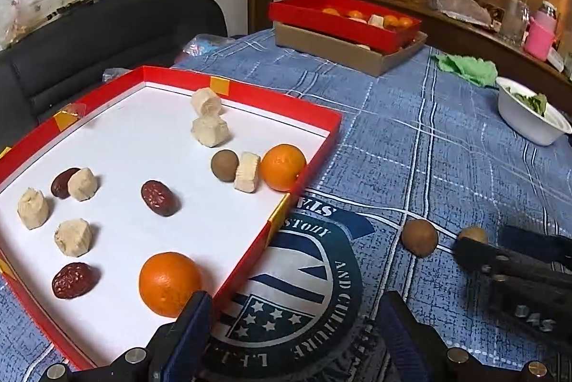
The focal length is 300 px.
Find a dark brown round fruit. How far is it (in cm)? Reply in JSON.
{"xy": [223, 164], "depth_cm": 20.0}
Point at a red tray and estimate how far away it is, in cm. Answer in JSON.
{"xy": [303, 13], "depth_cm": 40.3}
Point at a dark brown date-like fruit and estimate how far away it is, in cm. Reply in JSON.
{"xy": [74, 279], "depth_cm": 13.5}
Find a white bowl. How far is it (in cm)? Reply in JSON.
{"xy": [529, 125], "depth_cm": 30.2}
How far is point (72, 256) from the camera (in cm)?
15.4
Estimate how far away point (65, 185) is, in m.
0.18
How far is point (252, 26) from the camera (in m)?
1.22
